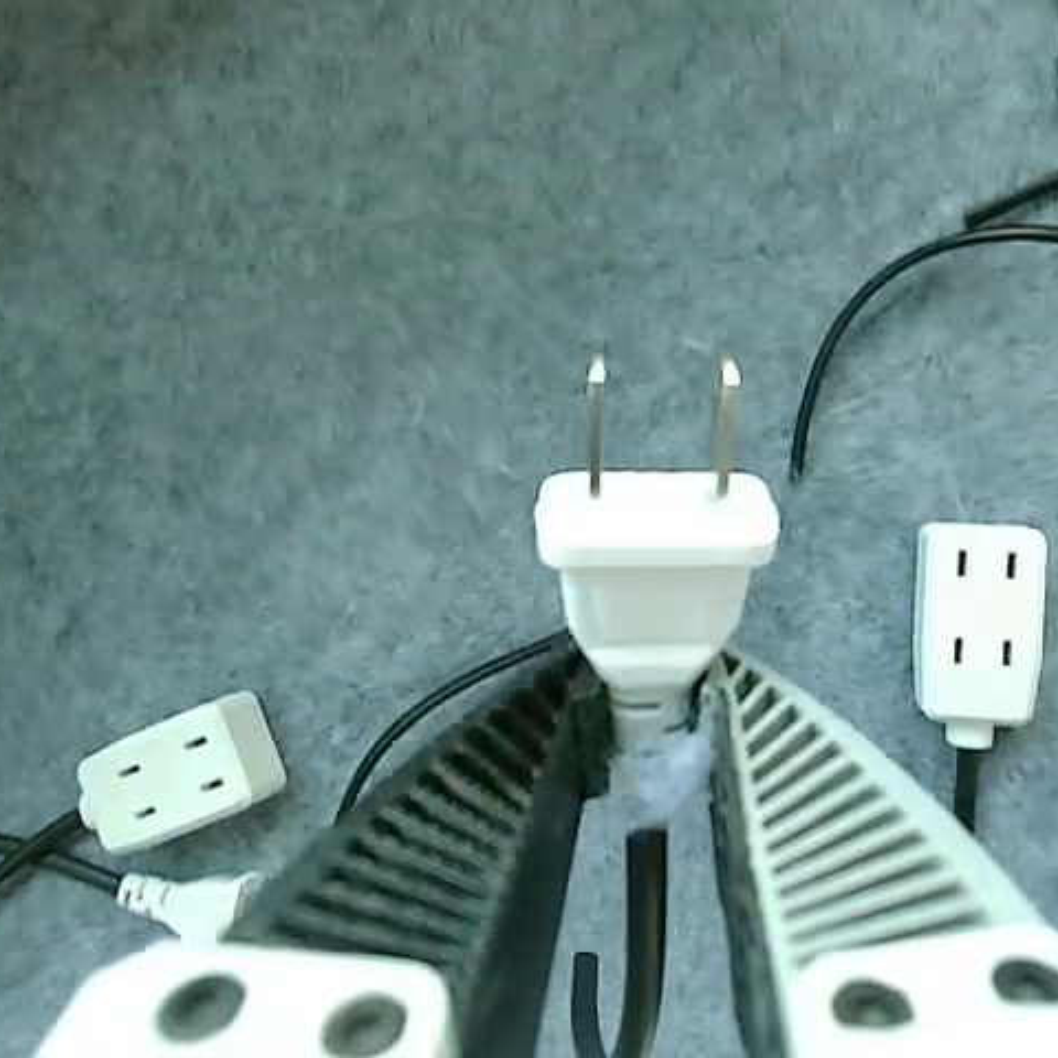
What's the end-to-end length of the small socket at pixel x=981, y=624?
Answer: 49 mm
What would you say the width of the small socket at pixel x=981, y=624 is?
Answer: 31 mm
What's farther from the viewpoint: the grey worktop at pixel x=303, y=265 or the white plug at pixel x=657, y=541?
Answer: the grey worktop
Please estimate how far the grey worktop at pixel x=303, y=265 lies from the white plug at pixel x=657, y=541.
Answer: 230 mm
